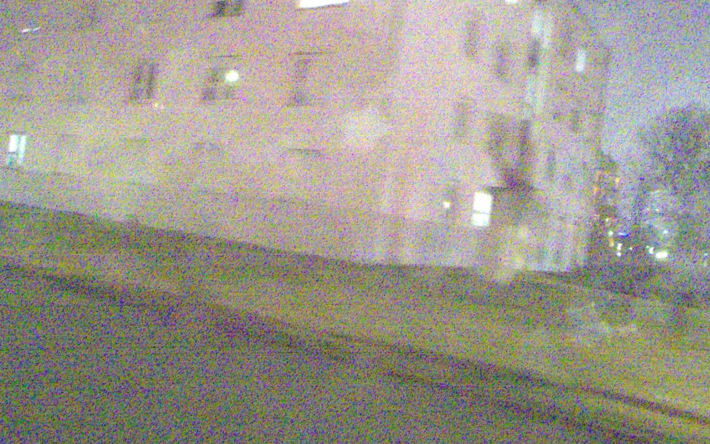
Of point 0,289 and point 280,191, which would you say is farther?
point 280,191

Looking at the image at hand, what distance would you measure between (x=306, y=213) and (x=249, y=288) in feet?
27.6

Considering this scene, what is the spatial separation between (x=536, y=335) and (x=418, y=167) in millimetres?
10873

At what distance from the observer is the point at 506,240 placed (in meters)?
17.4

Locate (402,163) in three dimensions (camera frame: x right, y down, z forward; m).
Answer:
(1.37, -1.62, 18.88)

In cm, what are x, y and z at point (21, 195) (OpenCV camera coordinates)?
(-1340, -103, 2657)

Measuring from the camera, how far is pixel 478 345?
7.85m

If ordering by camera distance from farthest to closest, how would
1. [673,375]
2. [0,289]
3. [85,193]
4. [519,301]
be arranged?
[85,193], [519,301], [0,289], [673,375]

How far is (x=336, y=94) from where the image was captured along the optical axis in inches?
721

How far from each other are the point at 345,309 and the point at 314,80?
35.4 ft

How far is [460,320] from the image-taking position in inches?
390

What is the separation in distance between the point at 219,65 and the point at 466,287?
36.1 feet

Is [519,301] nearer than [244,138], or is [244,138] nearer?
[519,301]

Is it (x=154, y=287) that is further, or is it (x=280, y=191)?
(x=280, y=191)

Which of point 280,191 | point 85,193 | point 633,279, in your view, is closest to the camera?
point 280,191

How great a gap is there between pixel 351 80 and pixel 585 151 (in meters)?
20.4

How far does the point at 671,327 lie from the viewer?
13.6 metres

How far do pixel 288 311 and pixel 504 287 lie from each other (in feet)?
28.8

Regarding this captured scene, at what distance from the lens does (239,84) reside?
66.8ft

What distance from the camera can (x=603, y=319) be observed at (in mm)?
13070

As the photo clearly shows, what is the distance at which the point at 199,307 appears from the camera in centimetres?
822

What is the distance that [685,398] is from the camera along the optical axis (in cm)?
649

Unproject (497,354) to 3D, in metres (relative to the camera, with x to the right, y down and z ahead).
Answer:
(1.62, 1.44, 7.46)
